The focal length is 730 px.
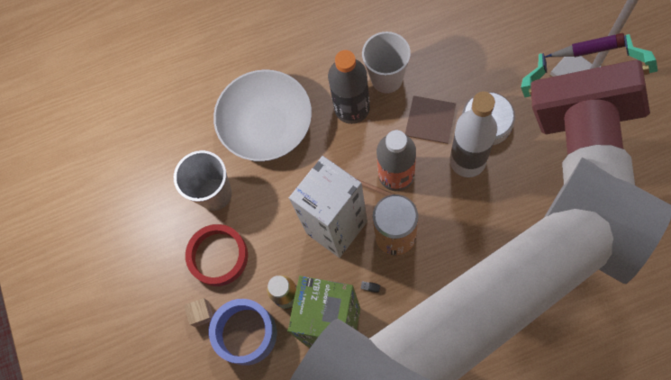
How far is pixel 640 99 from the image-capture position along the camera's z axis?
0.795 metres

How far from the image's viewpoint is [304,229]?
1.143m

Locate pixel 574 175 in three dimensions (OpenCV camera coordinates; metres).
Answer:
(0.237, -0.015, 0.724)

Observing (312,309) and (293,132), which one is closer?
(312,309)

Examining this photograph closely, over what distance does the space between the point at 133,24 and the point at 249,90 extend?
266mm

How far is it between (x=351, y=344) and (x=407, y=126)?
0.679 m

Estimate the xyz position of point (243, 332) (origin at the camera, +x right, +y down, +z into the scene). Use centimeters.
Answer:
(-14.3, 22.3, 114.1)

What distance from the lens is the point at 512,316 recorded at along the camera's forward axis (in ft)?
2.106

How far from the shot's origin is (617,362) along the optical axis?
108.3 centimetres

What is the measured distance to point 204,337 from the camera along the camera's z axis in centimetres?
114.4

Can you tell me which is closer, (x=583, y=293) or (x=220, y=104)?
(x=583, y=293)

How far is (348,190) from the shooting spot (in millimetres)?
981

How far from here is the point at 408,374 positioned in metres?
0.582

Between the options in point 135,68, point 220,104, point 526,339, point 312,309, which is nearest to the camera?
point 312,309

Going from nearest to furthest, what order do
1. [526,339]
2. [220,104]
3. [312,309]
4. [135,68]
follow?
1. [312,309]
2. [526,339]
3. [220,104]
4. [135,68]

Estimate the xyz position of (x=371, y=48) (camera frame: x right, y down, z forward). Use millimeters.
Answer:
(59, -232, 1193)

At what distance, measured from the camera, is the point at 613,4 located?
4.127 feet

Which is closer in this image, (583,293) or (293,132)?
(583,293)

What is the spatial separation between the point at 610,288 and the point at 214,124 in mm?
676

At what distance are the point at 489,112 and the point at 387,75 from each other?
22.9 centimetres

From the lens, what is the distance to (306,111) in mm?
1208

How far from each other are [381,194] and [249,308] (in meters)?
0.278

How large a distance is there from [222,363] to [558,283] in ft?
2.042
